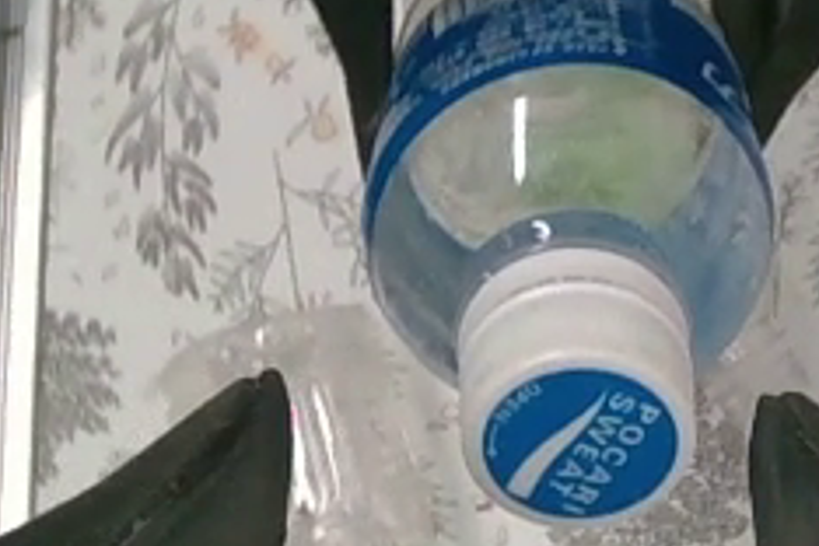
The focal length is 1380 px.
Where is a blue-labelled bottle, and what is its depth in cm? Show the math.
Location: (572, 211)
Opposite edges: (365, 201), (770, 237)
Apparent size = √((770 - 365)² + (237 - 201)²) = 407 px
Physical size ≈ 6.1 cm
Depth = focal length × physical size / apparent size = 1380 × 6.1 / 407 = 20.7 cm
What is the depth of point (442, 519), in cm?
43.2
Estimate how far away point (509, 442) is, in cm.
17.0
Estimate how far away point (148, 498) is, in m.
0.108
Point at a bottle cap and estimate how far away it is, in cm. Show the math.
Location: (572, 337)
Opposite edges: (575, 250), (575, 519)
Apparent size = 519 - 250 = 269 px
Physical size ≈ 3.4 cm
Depth = focal length × physical size / apparent size = 1380 × 3.4 / 269 = 17.4 cm
